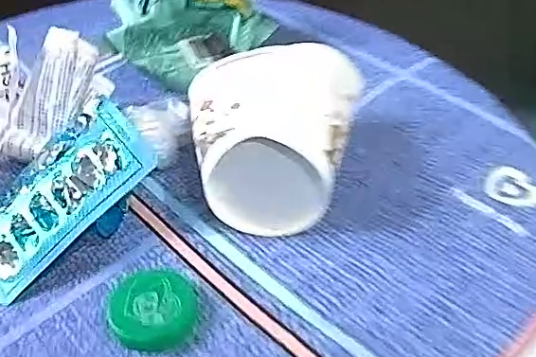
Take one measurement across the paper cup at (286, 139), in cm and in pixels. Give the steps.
Real span ≈ 6.6 cm
Endpoints: (195, 149), (347, 133)
Apparent span = sqrt((347 - 195)^2 + (149 - 133)^2) = 153 px
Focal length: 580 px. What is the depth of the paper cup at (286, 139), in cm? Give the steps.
Depth = focal length * real span / apparent span = 580 * 6.6 / 153 = 25.0 cm
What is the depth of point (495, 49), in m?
1.100
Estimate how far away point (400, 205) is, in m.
0.268
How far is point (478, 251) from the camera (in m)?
0.245
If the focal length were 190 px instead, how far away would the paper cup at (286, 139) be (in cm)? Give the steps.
Depth = focal length * real span / apparent span = 190 * 6.6 / 153 = 8.2 cm
